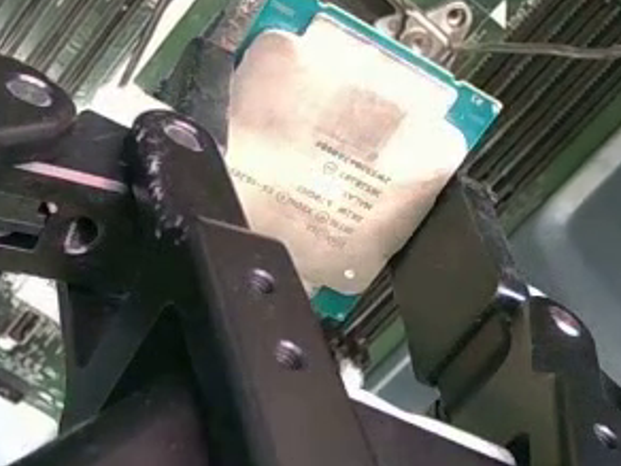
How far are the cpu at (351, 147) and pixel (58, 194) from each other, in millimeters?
about 58mm
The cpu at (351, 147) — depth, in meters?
about 0.144m
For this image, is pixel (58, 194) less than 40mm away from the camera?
no
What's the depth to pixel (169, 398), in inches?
about 3.0in
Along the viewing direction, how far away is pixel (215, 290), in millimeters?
about 81mm
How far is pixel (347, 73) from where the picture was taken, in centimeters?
about 13.9cm
